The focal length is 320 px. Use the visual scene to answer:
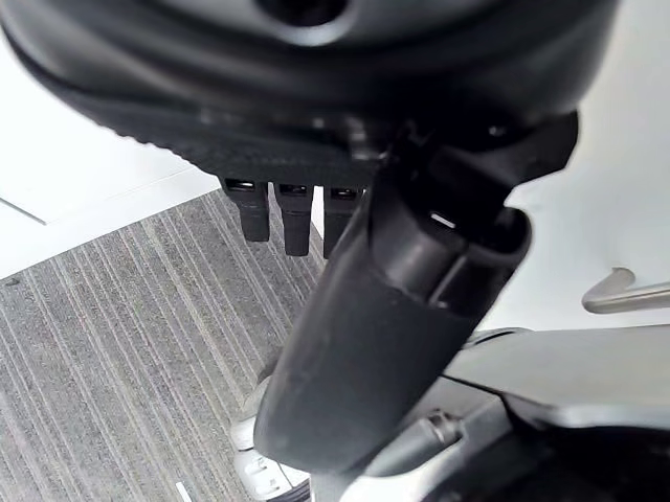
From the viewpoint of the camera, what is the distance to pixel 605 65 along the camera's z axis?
110mm

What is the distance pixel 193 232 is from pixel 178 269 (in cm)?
7.5

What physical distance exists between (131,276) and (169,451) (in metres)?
0.310

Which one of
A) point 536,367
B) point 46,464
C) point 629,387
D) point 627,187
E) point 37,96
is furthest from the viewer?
point 46,464

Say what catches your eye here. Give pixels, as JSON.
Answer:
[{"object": "grey ribbed floor", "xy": [104, 386]}]

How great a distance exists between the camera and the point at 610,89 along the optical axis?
114mm

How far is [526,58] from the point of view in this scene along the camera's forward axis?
0.048 metres

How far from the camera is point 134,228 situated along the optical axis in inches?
23.54

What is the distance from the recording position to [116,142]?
43.4 centimetres

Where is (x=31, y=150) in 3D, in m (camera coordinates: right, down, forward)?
(-0.383, -0.136, 0.380)

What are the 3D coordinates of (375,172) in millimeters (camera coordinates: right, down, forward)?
(5, -17, 61)

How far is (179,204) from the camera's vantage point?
62.1 cm

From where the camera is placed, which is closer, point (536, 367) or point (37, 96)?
point (536, 367)

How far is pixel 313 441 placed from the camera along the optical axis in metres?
0.076

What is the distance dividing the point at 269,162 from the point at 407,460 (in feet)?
0.256

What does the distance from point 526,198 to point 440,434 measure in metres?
0.145

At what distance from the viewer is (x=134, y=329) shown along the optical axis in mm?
563

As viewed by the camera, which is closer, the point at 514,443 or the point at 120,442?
the point at 514,443
